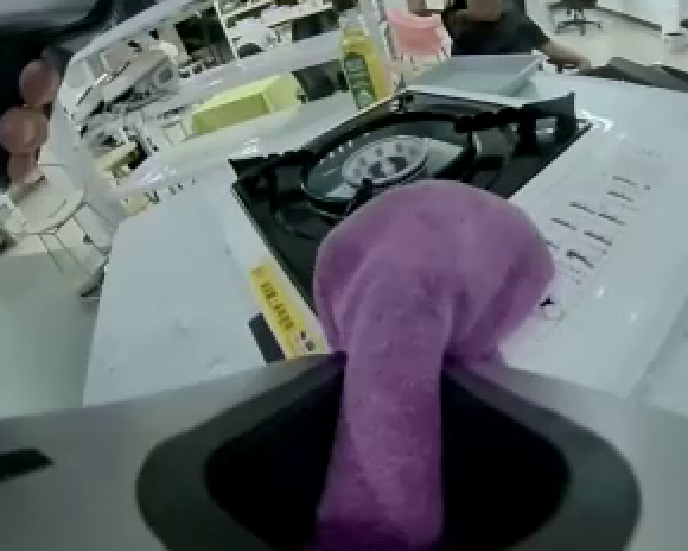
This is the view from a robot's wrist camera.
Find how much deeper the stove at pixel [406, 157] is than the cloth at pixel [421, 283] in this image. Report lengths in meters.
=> 0.154 m
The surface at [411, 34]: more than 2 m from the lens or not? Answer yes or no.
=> yes
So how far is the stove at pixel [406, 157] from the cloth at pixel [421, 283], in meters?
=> 0.179 m
